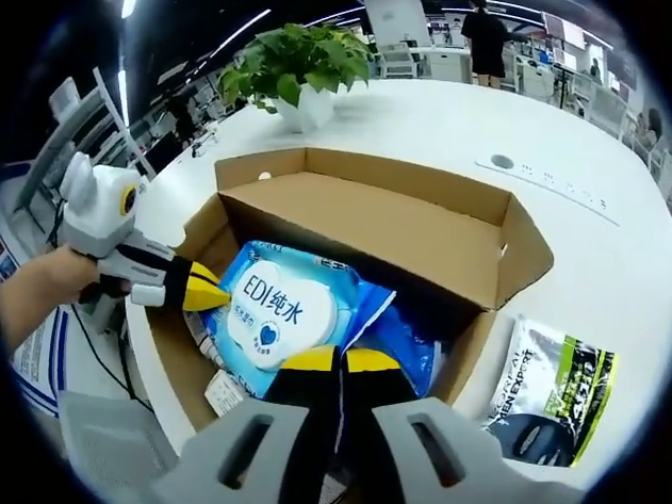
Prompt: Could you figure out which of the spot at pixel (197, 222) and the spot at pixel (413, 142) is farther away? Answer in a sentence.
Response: I think the spot at pixel (413, 142).

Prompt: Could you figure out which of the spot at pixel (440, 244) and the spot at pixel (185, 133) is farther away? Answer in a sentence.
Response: I think the spot at pixel (185, 133).

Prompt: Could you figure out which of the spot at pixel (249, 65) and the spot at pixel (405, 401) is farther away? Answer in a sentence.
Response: I think the spot at pixel (249, 65).

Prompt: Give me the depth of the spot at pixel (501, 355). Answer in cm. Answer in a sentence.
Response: I'd say 13.3 cm.

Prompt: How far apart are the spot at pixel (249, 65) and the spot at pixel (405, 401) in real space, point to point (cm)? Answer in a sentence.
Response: I'd say 51.5 cm.

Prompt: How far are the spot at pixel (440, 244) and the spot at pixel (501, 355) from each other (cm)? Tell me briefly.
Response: About 11.1 cm.

